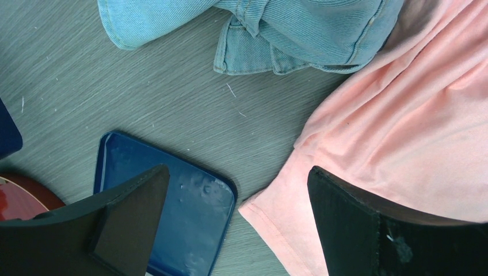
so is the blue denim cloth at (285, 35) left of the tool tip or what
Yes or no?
No.
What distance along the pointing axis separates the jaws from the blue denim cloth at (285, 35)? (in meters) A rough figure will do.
0.08 m.
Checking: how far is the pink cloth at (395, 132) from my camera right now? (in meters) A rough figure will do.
0.21 m.
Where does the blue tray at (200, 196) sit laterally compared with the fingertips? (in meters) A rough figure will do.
Left 0.04 m.
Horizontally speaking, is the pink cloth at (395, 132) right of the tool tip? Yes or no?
Yes.
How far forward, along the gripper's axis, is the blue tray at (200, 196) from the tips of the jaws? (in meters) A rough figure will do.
0.06 m.
